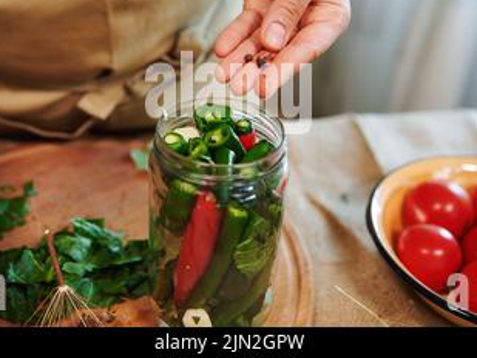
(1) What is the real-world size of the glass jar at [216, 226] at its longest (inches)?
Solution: Around 5.6 in long.
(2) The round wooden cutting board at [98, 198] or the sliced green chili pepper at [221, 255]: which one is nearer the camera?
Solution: That's the sliced green chili pepper.
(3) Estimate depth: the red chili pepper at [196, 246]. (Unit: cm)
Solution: It's about 63.6 cm away.
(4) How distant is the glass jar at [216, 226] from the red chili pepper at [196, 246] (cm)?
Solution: It comes to 1.9 cm.
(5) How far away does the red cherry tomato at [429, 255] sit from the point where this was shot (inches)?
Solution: It's 28.9 in away.
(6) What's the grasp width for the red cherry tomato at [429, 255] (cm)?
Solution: I'd estimate 4.7 cm.
